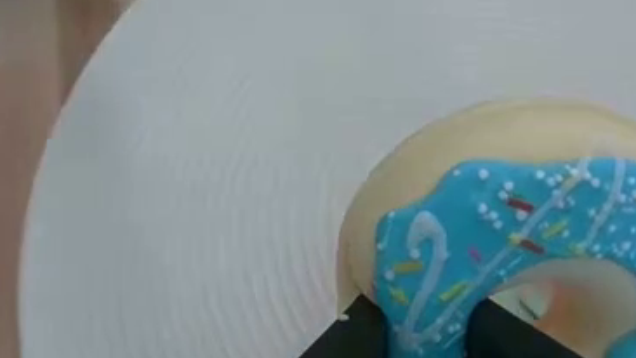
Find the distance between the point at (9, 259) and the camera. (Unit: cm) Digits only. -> 23.1
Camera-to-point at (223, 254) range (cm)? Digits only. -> 22.2
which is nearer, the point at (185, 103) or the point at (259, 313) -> point at (259, 313)
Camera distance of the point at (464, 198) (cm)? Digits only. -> 9.1
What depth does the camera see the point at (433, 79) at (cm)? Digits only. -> 24.4
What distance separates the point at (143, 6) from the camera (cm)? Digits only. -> 27.1
